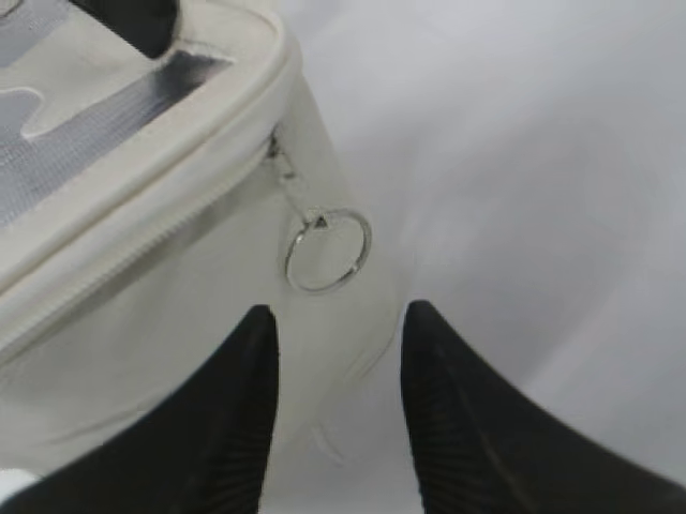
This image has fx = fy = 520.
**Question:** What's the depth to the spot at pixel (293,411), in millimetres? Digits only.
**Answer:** 184

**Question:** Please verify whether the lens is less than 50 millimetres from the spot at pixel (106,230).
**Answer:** No.

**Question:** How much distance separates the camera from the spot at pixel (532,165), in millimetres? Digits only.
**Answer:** 211

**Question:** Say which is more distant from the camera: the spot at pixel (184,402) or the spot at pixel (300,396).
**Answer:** spot at pixel (300,396)

